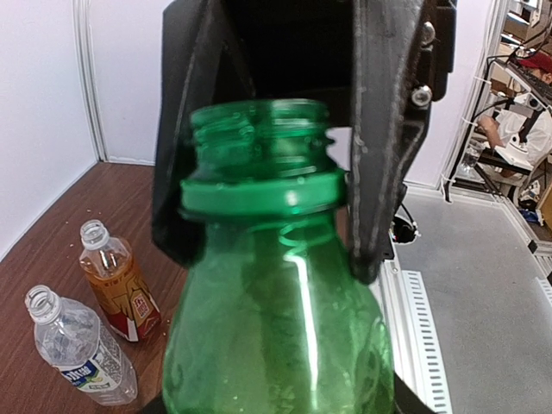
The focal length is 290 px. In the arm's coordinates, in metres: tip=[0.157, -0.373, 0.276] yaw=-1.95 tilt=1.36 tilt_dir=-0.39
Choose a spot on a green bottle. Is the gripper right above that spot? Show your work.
Green bottle: pixel (277, 332)
Where the gripper would land: (286, 366)
Error right in the image ≈ -0.005 m
Error up in the image ≈ -0.016 m, after correcting for the viewing angle (in raw pixels, the point is above the landing spot)
Image right, in the arm's axes = (cos(yaw), sin(yaw)) = (cos(-1.95), sin(-1.95)) = (-0.370, -0.929)
Image up, in the arm's axes = (-sin(yaw), cos(yaw)) = (0.929, -0.370)
Move = error right × image right + error up × image up = -0.005 × (-0.370, -0.929) + (-0.016) × (0.929, -0.370) = (-0.013, 0.011) m
Goal = tip + move = (0.157, -0.373) + (-0.013, 0.011) = (0.144, -0.362) m
Length of the move = √((-0.013)² + 0.011²) = 0.017 m
Lined up (within 0.02 m)? 0.017 < 0.02, so yes
